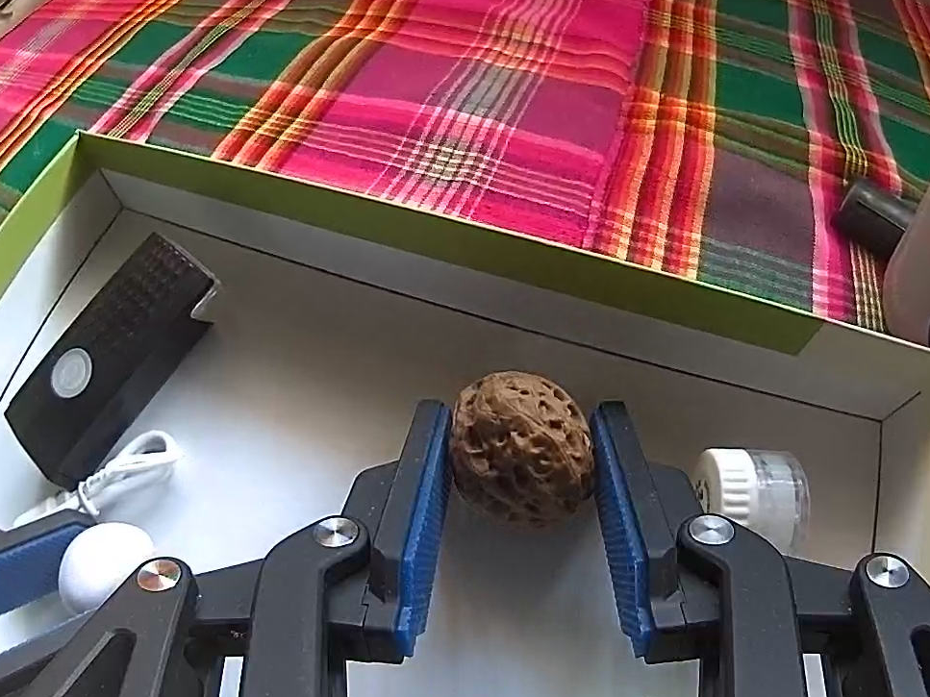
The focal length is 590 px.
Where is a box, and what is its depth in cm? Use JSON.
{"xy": [356, 308], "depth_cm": 14.6}
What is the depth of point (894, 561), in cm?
6.4
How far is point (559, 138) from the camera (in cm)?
18.7
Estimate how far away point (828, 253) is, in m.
0.16
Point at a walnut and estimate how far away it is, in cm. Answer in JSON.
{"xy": [521, 456], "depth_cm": 9.9}
